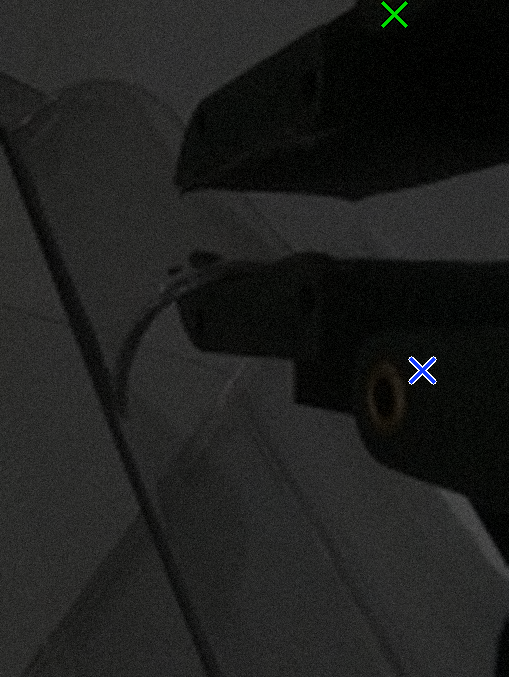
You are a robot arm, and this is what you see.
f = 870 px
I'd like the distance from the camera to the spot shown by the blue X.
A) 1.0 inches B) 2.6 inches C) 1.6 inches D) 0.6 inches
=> B)
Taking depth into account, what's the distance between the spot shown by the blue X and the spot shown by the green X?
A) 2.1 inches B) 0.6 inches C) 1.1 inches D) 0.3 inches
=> C)
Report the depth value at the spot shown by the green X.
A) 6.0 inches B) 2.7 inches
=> B)
